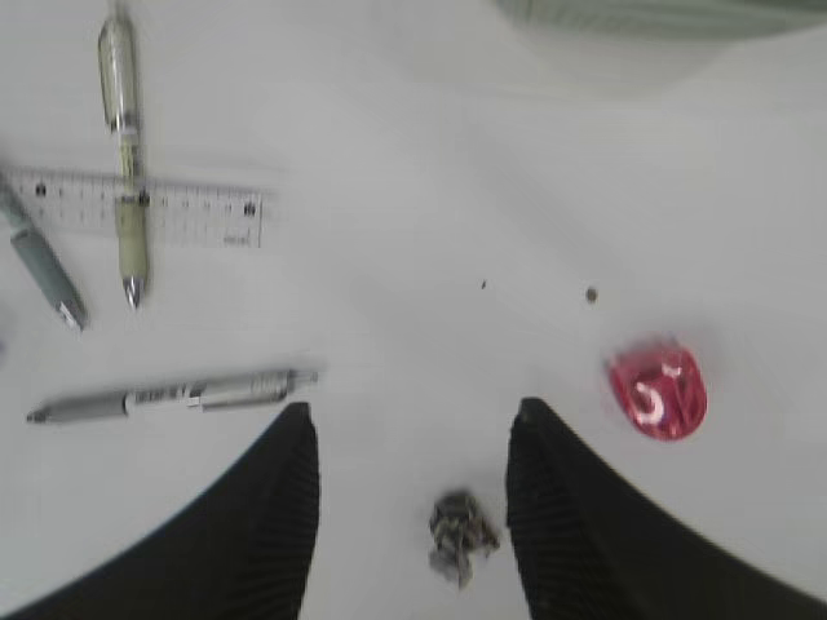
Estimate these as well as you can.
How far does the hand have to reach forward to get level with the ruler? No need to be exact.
~0.19 m
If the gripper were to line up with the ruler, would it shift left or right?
Left
